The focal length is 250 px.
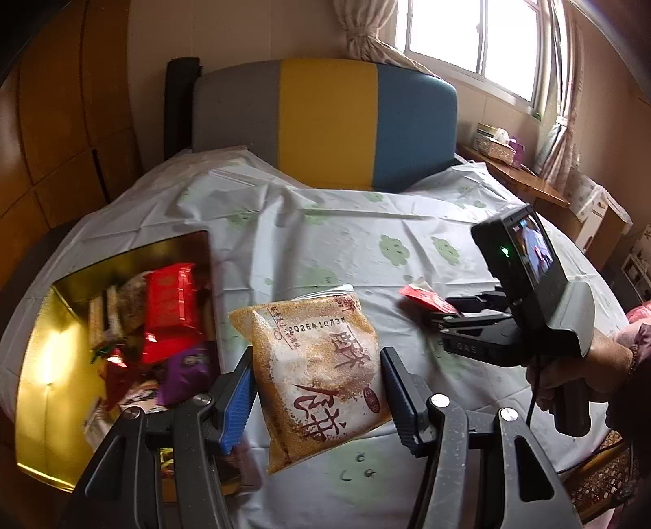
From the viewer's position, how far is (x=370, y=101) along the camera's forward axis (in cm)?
75.4

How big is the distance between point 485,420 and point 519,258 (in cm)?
10.8

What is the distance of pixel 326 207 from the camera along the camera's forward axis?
0.41 meters

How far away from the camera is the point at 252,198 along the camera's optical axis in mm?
425

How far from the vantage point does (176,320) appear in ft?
0.63

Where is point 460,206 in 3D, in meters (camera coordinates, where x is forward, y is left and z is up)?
(0.477, -0.316, 0.175)

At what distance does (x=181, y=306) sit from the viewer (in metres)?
0.20

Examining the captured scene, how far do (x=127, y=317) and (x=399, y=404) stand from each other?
0.900ft

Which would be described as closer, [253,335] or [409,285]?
[253,335]

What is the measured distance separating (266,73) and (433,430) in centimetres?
108.8

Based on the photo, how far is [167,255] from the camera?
0.885 ft

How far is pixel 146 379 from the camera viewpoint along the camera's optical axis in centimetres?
16.1

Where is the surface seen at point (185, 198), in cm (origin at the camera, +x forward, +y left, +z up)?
(41.5, 26.0, 16.7)

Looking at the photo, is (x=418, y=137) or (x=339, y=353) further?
(x=418, y=137)

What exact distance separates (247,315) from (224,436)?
0.06 metres

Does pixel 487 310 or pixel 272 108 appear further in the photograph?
pixel 272 108

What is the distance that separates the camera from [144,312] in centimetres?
21.2

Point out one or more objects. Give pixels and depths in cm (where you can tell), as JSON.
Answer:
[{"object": "box", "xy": [37, 383]}, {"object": "brown packet", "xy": [315, 366], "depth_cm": 10.0}]
